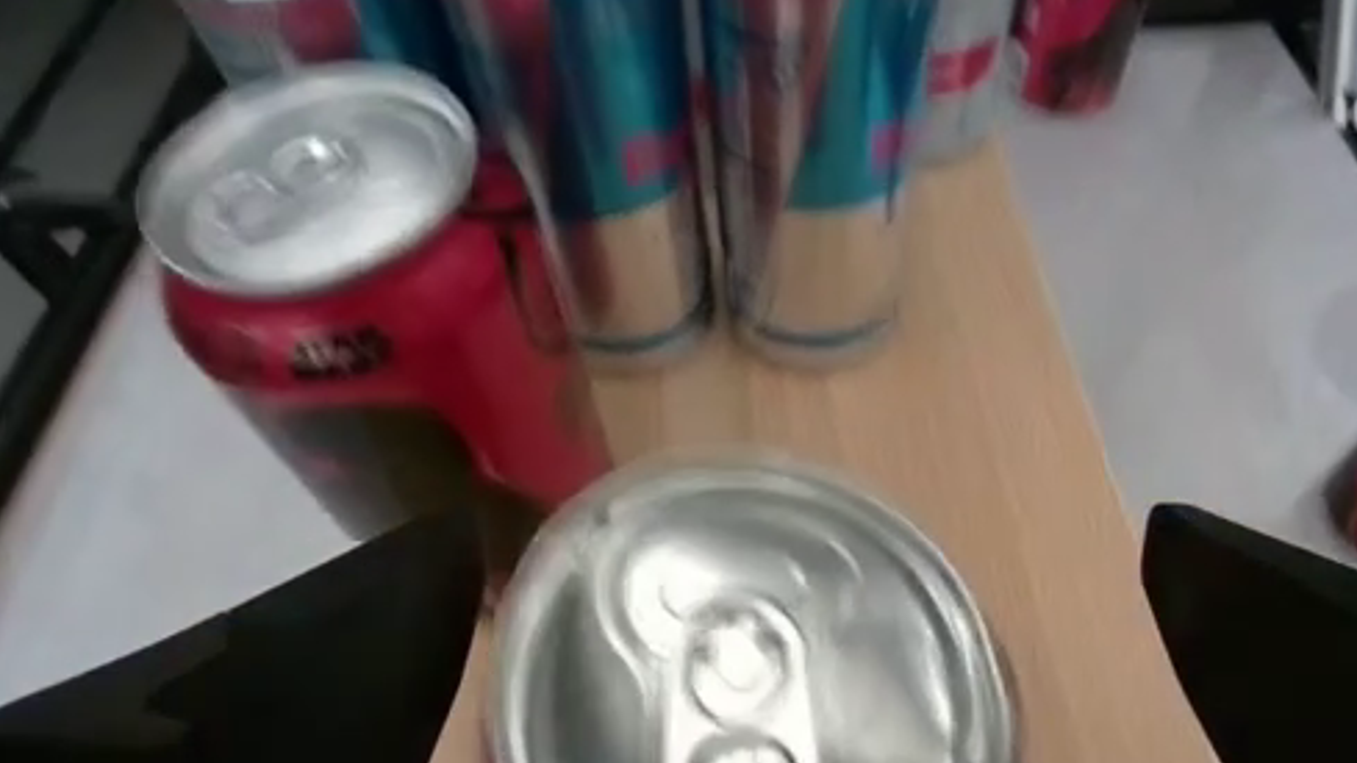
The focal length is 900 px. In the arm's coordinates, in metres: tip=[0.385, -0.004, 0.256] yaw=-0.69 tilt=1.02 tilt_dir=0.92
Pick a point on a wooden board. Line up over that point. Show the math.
Wooden board: pixel (953, 425)
Where the gripper would land: (807, 543)
Error right in the picture ≈ 0.047 m
Error up in the picture ≈ 0.094 m
Picture right, in the arm's axes = (cos(yaw), sin(yaw)) = (cos(-0.69), sin(-0.69)) = (0.771, -0.637)
Picture up, in the arm's axes = (-sin(yaw), cos(yaw)) = (0.637, 0.771)
Move = error right × picture right + error up × picture up = 0.047 × (0.771, -0.637) + 0.094 × (0.637, 0.771) = (0.096, 0.043) m
New position = tip + move = (0.385, -0.004) + (0.096, 0.043) = (0.481, 0.039) m
Length of the move = √(0.096² + 0.043²) = 0.105 m
Already lined up (within 0.02 m)? 0.105 ≥ 0.02, so no
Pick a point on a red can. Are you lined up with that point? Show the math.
Red can: pixel (356, 289)
Where the gripper would land: (807, 543)
Error right in the picture ≈ -0.066 m
Error up in the picture ≈ 0.041 m
Picture right, in the arm's axes = (cos(yaw), sin(yaw)) = (cos(-0.69), sin(-0.69)) = (0.771, -0.637)
Picture up, in the arm's axes = (-sin(yaw), cos(yaw)) = (0.637, 0.771)
Move = error right × picture right + error up × picture up = -0.066 × (0.771, -0.637) + 0.041 × (0.637, 0.771) = (-0.025, 0.074) m
New position = tip + move = (0.385, -0.004) + (-0.025, 0.074) = (0.360, 0.070) m
Length of the move = √((-0.025)² + 0.074²) = 0.078 m
Lined up (within 0.02 m)? 0.078 ≥ 0.02, so no
